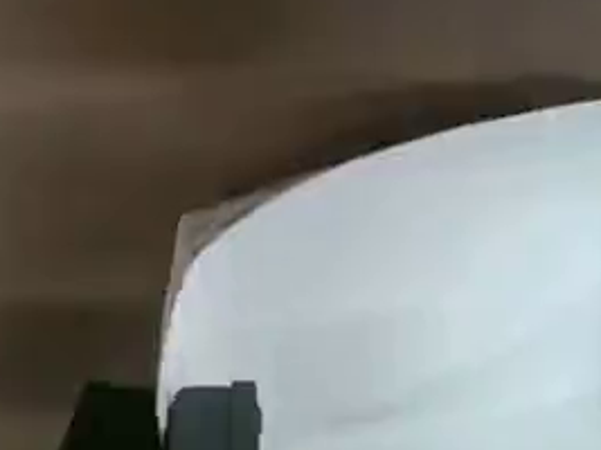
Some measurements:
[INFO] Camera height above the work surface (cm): 19
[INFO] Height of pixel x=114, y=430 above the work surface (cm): 7
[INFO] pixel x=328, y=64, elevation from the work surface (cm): 0
